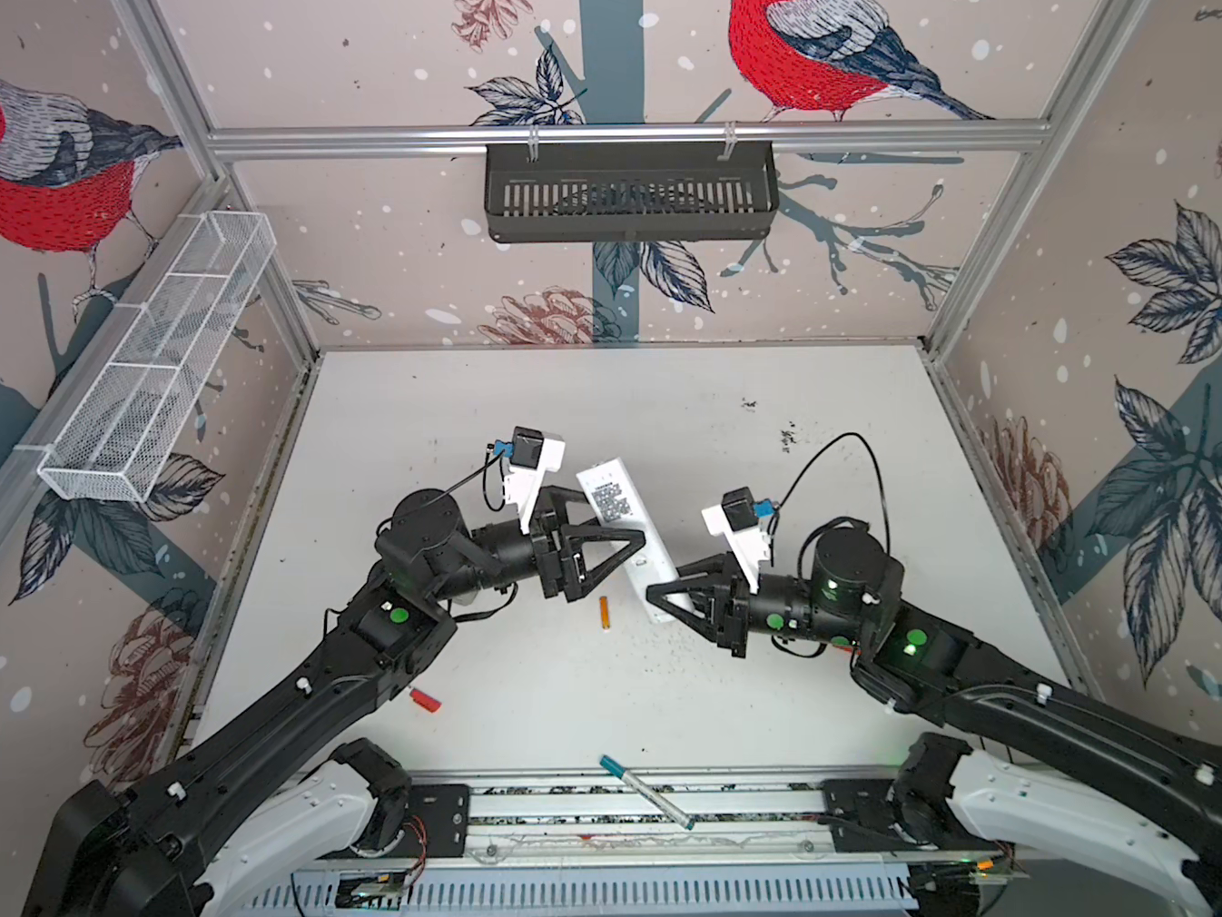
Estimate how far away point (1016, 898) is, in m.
0.696
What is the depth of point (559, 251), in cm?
114.7
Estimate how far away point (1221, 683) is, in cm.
69.9
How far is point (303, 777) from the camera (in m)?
0.607
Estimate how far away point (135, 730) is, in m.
0.820
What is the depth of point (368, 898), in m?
0.731
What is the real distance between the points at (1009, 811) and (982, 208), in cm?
87.5
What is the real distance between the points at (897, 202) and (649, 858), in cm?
99.2
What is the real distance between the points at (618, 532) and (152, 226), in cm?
76.4
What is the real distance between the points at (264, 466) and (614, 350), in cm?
66.6
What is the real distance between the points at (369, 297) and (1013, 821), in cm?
115.6
